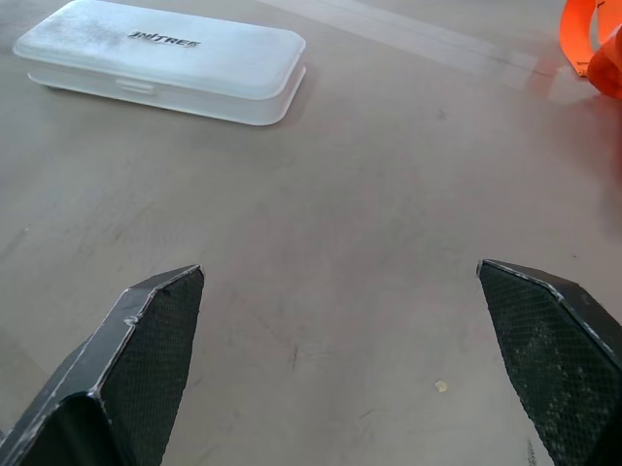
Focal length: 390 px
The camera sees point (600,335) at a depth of 0.062 m.
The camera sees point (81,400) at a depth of 0.056 m.
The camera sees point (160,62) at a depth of 0.207 m.
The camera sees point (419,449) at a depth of 0.126 m.
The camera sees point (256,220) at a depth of 0.178 m.
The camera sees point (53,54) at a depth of 0.210 m.
